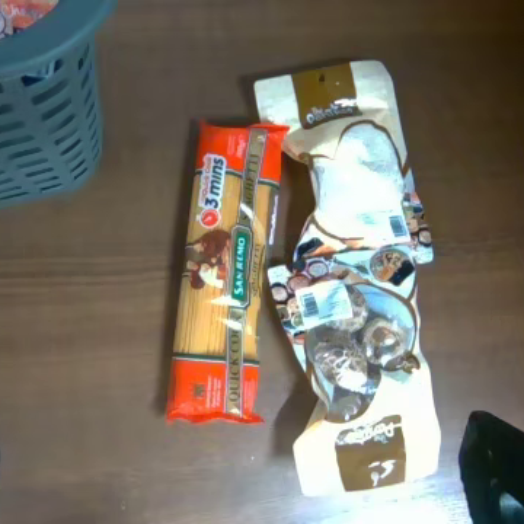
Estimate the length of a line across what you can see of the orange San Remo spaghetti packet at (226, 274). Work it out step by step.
Physical size ~ 28.0 cm
Opposite edges: (213, 420), (240, 129)
Apparent size = sqrt((240 - 213)**2 + (420 - 129)**2) = 292 px
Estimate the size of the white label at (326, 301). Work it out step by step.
Physical size ~ 4.8 cm
Opposite edges: (300, 309), (348, 296)
Apparent size = sqrt((348 - 300)**2 + (309 - 296)**2) = 50 px
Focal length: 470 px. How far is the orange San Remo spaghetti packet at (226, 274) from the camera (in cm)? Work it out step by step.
Distance = focal length * physical size / apparent size = 470 * 28.0 / 292 = 45.1 cm
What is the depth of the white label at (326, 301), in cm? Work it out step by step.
Distance = focal length * physical size / apparent size = 470 * 4.8 / 50 = 45.1 cm
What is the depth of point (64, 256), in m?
0.47
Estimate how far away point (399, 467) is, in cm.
45.1
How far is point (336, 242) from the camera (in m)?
0.48
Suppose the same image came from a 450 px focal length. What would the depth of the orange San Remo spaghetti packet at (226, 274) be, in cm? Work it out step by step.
Distance = focal length * physical size / apparent size = 450 * 28.0 / 292 = 43.2 cm
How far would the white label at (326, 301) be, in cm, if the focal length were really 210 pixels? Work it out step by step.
Distance = focal length * physical size / apparent size = 210 * 4.8 / 50 = 20.2 cm
